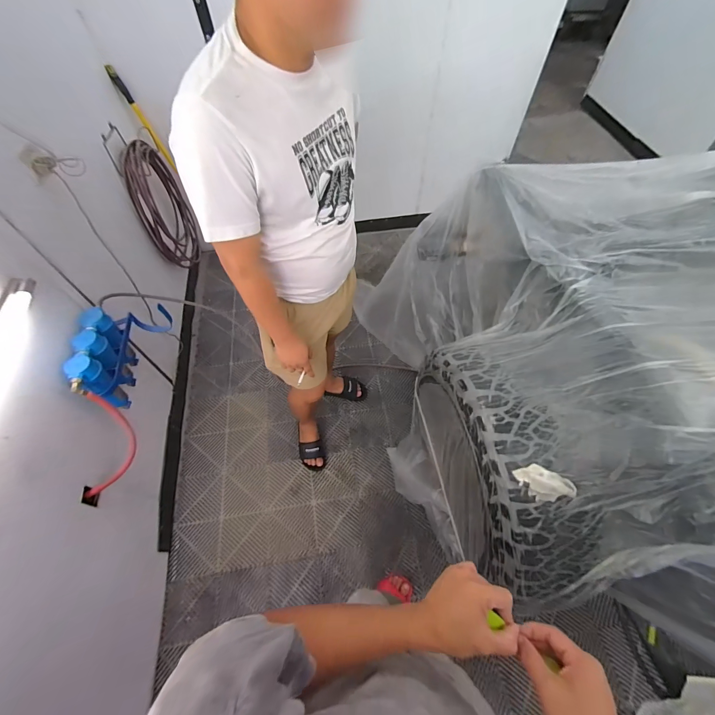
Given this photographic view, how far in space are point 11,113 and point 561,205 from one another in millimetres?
1777

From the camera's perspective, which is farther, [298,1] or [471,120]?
[471,120]

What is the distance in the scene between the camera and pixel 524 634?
15.94 inches

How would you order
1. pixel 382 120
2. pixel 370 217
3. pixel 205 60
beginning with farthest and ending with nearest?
pixel 370 217
pixel 382 120
pixel 205 60

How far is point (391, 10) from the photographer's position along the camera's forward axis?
1681 mm

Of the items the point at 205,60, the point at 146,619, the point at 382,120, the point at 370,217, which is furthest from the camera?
the point at 370,217

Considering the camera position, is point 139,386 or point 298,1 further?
point 139,386

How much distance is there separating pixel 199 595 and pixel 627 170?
2508 mm

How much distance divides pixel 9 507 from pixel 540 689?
1.032m

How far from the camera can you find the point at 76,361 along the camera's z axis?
951mm

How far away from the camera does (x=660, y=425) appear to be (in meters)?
0.694

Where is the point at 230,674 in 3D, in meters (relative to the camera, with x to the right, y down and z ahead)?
(-0.090, 0.225, 0.230)

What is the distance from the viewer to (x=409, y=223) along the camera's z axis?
2.593 meters

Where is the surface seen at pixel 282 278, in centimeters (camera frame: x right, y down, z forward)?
(-19.3, -20.2, 83.1)

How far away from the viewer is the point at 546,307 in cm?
100.3

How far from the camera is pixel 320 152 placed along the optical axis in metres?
0.686

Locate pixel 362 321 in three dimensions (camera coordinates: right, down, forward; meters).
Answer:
(0.033, -0.237, 2.139)

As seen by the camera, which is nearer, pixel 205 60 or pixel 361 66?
pixel 205 60

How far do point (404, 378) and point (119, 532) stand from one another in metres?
1.373

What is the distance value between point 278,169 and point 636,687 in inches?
76.59

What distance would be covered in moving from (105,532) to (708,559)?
61.62 inches

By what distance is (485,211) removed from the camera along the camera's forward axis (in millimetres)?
1211

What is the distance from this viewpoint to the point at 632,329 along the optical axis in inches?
32.27
